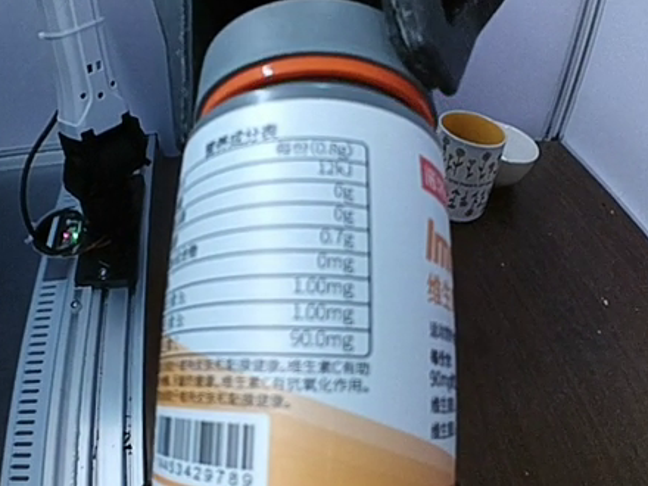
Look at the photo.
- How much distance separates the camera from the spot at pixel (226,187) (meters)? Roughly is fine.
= 0.08
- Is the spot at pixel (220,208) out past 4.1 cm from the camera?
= Yes
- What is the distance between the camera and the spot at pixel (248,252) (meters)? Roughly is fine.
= 0.07
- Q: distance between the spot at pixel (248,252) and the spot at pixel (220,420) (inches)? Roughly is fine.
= 1
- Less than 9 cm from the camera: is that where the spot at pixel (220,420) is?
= Yes
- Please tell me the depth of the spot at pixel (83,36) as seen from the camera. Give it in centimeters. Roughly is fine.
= 39
